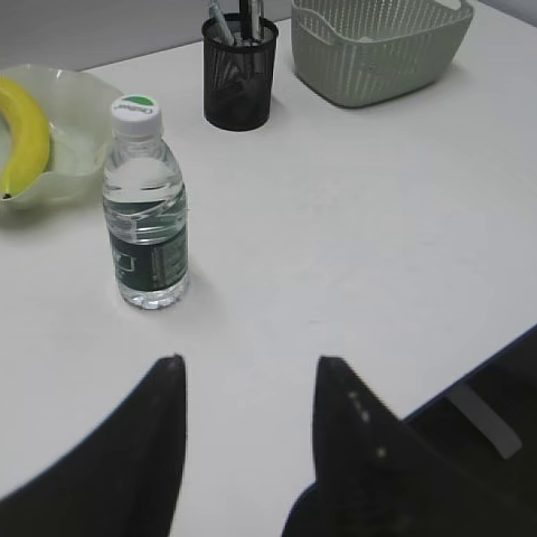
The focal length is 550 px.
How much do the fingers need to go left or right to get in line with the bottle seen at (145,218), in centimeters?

left by 6.6 cm

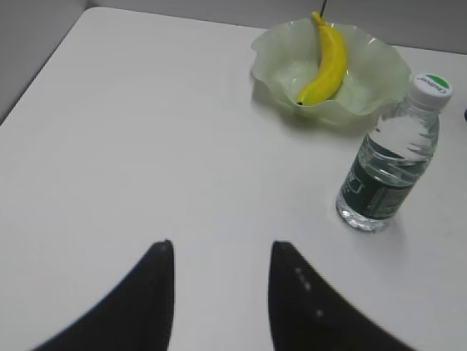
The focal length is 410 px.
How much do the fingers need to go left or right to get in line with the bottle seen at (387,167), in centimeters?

right by 15.2 cm

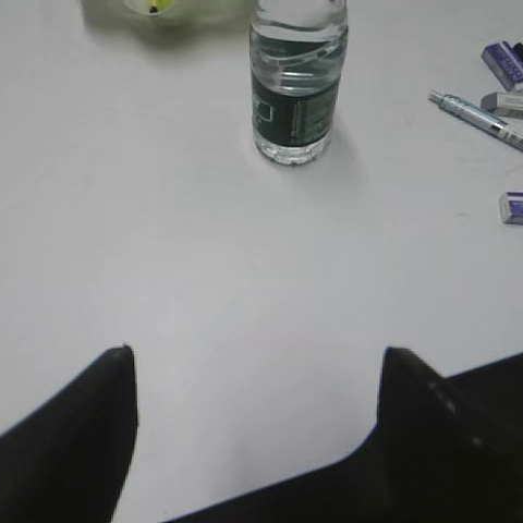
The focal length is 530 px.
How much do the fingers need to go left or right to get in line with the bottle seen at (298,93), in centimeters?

right by 2.9 cm

